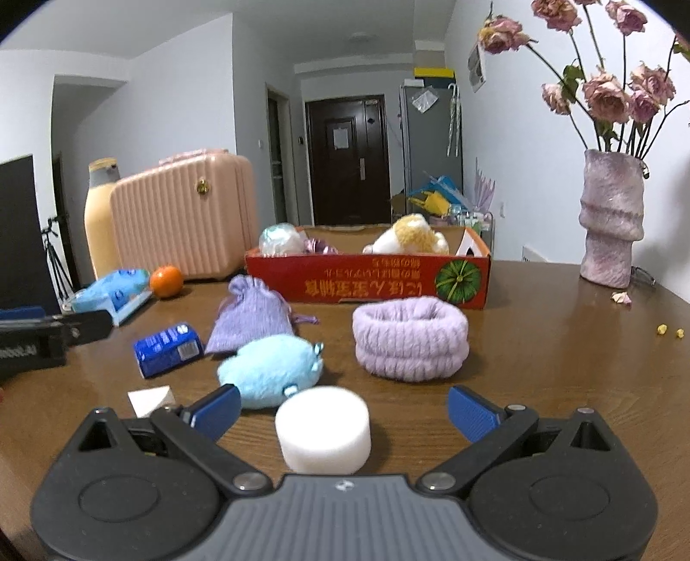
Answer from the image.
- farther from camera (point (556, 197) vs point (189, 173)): point (556, 197)
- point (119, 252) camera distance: 55.8 cm
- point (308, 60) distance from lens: 349.4 cm
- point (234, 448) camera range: 20.5 cm
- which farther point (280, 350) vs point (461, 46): point (461, 46)
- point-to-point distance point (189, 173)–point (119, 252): 25.5 cm
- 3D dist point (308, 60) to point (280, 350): 485.8 cm
